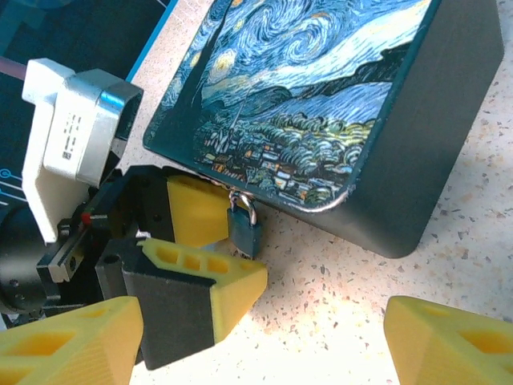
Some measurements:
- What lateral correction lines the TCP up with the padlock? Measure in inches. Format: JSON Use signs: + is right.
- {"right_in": -0.4}
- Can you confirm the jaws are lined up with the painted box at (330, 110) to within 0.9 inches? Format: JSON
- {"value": false}
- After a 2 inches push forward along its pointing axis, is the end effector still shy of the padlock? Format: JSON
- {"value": true}
